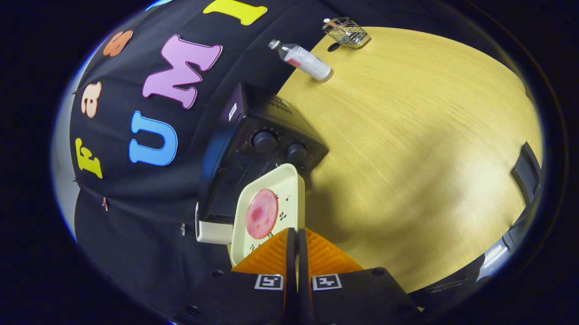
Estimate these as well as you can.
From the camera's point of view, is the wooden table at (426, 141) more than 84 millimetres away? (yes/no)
Yes
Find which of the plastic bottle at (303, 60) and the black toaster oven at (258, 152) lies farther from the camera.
plastic bottle
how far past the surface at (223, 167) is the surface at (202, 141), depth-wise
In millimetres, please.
506
